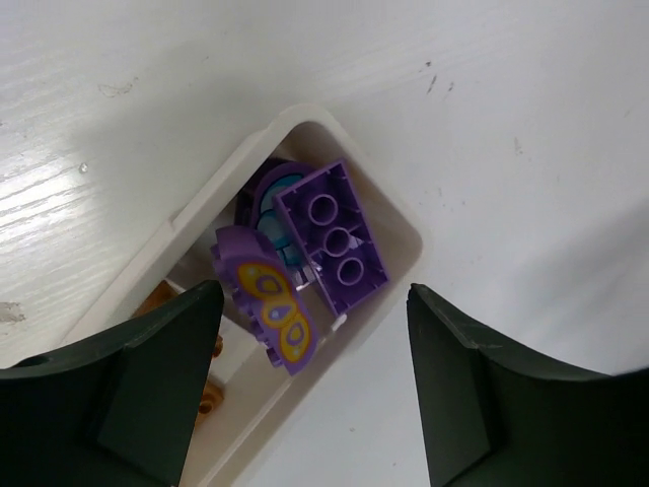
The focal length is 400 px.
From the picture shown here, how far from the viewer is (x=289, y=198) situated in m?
0.158

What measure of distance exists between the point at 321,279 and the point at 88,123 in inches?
4.79

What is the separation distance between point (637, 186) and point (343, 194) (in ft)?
1.065

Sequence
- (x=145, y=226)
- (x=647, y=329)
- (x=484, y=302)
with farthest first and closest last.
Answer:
(x=647, y=329)
(x=484, y=302)
(x=145, y=226)

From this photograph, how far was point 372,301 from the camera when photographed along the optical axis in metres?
0.191

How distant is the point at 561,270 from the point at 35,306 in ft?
1.204

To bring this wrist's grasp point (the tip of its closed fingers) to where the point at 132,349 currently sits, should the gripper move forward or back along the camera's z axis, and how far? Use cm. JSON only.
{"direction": "back", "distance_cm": 6.4}

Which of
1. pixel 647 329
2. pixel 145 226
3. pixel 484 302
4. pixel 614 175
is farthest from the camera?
pixel 647 329

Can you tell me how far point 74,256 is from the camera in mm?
183

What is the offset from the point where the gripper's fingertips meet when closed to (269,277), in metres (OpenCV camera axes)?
(-0.015, -0.005, 0.005)

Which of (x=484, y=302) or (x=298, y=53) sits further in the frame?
(x=484, y=302)

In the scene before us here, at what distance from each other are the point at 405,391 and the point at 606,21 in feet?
0.989

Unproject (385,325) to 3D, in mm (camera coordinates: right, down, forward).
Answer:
(42, 53, 272)

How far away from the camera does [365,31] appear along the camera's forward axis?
0.688ft

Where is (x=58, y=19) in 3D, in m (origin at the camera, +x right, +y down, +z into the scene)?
(-0.106, -0.091, 0.157)

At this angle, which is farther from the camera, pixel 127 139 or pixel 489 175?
pixel 489 175

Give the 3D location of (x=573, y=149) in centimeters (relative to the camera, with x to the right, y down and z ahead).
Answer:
(18.9, -7.4, 30.0)

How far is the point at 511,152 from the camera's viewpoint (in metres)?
0.275

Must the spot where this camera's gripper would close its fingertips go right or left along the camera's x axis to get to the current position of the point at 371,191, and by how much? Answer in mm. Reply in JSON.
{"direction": "right", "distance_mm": 26}

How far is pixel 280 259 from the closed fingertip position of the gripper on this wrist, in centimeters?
2.2

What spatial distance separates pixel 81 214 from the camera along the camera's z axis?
0.588 feet

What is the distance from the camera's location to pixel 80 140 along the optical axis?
0.562 feet

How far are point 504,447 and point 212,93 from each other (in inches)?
7.15

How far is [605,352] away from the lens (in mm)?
405

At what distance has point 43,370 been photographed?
66mm

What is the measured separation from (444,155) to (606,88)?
0.157 metres

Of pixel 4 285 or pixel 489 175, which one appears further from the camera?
pixel 489 175
